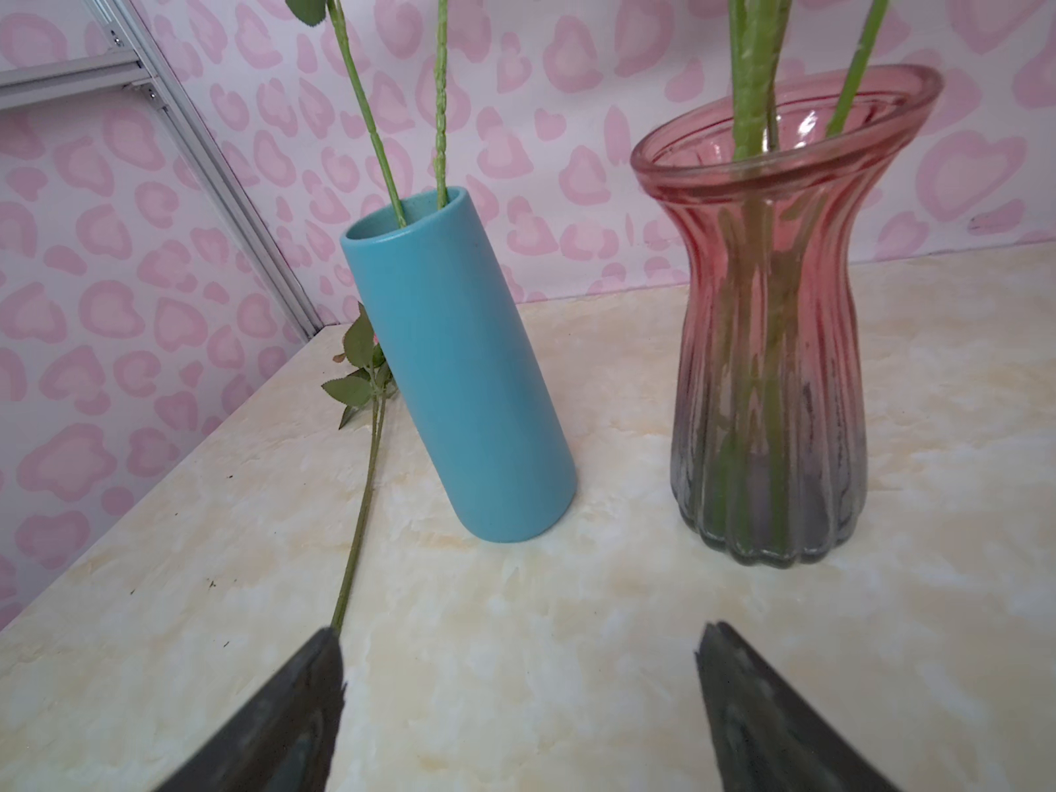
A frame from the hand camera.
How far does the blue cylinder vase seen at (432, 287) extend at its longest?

Approximately 20.6 centimeters

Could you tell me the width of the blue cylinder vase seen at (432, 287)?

Approximately 8.0 centimeters

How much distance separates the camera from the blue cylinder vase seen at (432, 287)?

Approximately 21.9 centimeters

